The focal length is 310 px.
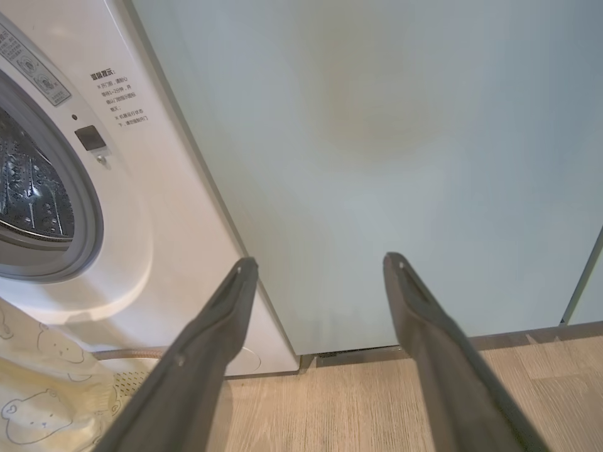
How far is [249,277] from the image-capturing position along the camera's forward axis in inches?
3.66

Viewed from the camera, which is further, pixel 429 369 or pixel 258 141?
pixel 258 141

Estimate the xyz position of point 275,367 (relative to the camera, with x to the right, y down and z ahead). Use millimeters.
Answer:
(-46, 252, 543)

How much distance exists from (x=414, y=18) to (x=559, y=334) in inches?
23.26

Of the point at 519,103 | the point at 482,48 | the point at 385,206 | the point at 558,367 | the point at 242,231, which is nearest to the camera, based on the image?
the point at 482,48

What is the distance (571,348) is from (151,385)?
2.216 feet

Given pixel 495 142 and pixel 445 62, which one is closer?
pixel 445 62

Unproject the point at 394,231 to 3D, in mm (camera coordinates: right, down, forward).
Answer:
(105, 7, 339)

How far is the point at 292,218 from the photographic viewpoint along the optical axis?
13.19 inches

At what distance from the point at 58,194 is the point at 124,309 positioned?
0.181 meters

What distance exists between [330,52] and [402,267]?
0.206 m

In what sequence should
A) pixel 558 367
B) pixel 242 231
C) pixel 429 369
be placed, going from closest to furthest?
pixel 429 369, pixel 242 231, pixel 558 367

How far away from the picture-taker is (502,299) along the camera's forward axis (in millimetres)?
404

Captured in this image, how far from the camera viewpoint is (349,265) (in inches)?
14.78

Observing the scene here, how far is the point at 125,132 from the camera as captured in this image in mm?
285

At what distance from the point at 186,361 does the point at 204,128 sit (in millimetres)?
249

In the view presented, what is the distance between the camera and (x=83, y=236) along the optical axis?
39.6 centimetres

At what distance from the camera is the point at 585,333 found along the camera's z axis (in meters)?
0.494

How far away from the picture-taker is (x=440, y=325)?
71 mm

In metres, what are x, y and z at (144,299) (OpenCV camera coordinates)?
(-0.218, 0.103, 0.437)

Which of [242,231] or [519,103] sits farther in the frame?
[242,231]

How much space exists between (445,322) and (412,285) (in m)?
0.013

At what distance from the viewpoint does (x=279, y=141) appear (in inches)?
11.08
